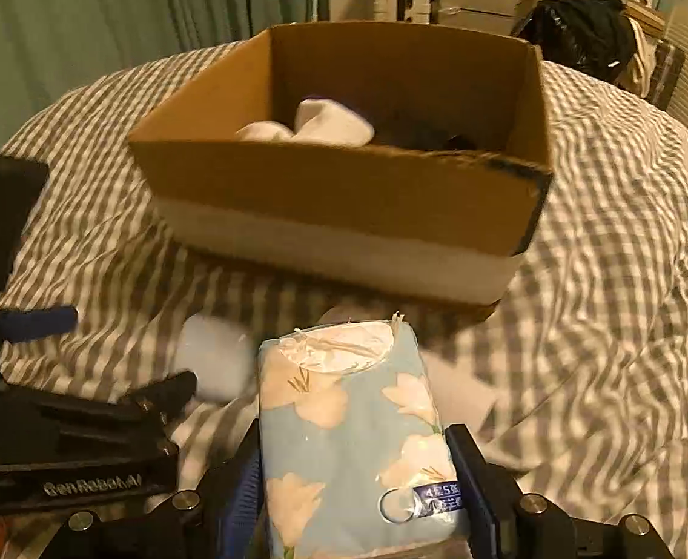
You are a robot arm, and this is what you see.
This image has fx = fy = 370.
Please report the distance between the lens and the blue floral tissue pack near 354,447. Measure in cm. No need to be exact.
9 cm
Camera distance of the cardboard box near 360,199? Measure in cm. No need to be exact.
16 cm
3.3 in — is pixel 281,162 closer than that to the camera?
Nope
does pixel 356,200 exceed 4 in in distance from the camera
Yep
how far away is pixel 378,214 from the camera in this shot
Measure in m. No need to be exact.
0.16 m
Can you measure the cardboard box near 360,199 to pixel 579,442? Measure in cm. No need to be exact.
15 cm
